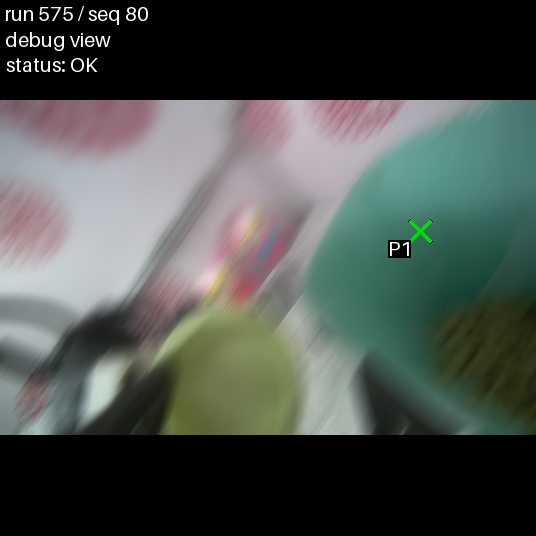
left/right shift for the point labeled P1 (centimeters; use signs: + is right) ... +19
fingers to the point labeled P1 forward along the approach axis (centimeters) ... 17
